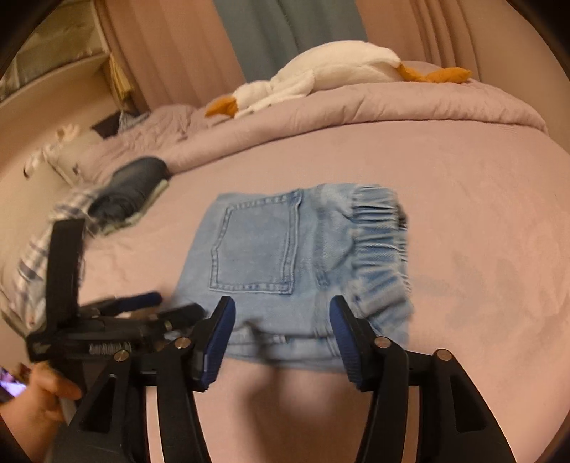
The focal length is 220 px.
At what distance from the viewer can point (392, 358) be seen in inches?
2.51

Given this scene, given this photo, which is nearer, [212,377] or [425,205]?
[212,377]

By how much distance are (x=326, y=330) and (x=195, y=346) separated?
0.089 meters

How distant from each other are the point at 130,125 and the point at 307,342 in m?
1.435

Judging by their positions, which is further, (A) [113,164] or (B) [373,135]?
(A) [113,164]

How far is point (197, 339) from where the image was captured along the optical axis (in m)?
0.077

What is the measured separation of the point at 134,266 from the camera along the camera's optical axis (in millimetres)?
314

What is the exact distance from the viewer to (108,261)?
0.376m

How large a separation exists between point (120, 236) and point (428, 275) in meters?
0.610

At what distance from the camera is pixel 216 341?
0.269 ft

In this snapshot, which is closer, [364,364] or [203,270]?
[364,364]

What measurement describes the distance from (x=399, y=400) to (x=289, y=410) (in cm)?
10.2

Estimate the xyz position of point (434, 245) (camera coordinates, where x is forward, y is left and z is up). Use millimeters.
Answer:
(169, -138, -1)

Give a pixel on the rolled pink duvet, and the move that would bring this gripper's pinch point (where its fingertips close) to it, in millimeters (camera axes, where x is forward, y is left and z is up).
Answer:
[410, 107], offset (230, -278, 342)

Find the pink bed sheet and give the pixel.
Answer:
(481, 221)

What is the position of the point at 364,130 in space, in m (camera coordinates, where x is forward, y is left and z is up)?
(0.395, -0.168, 0.240)

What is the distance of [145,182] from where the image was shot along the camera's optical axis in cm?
48.1

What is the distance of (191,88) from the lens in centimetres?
105.2

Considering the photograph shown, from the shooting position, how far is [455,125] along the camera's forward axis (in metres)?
0.315
